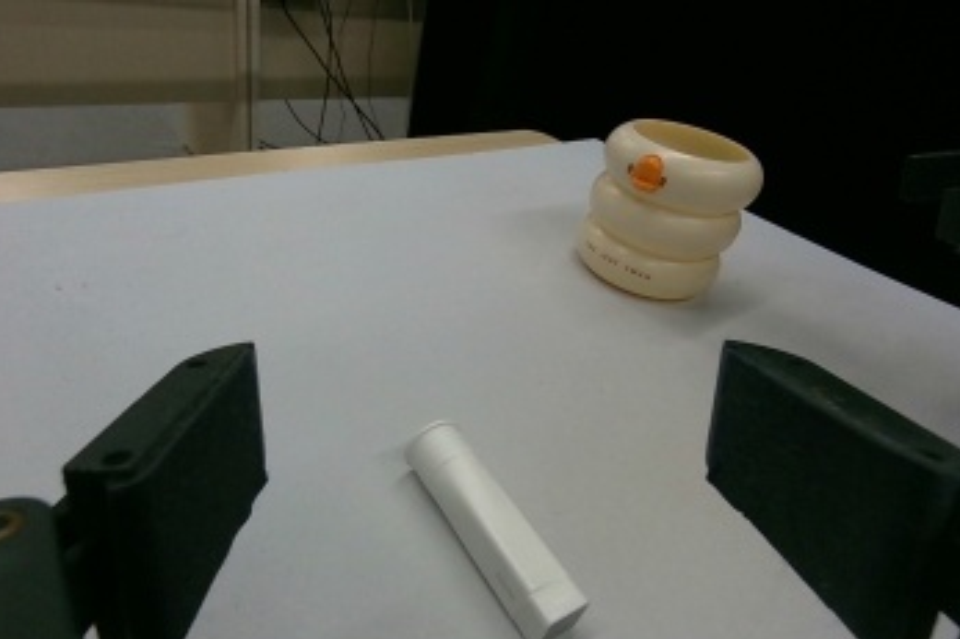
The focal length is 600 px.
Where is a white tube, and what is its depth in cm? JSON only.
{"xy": [540, 596], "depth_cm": 19.6}
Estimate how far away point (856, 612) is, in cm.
7.4
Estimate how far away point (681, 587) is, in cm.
23.2
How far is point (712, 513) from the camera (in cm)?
26.6
